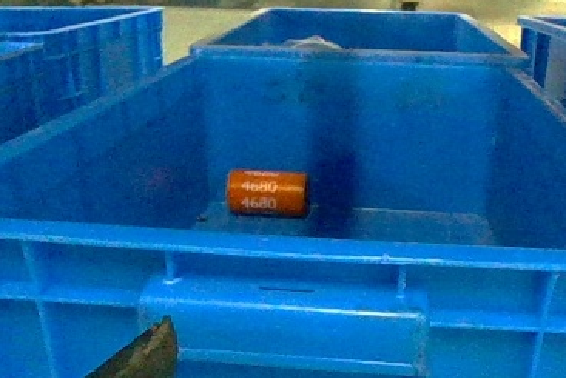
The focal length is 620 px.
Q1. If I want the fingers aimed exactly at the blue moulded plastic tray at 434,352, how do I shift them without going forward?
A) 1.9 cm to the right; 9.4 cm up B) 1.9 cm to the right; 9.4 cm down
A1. B

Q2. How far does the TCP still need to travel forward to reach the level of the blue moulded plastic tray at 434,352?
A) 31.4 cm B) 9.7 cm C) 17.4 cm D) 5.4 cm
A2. B

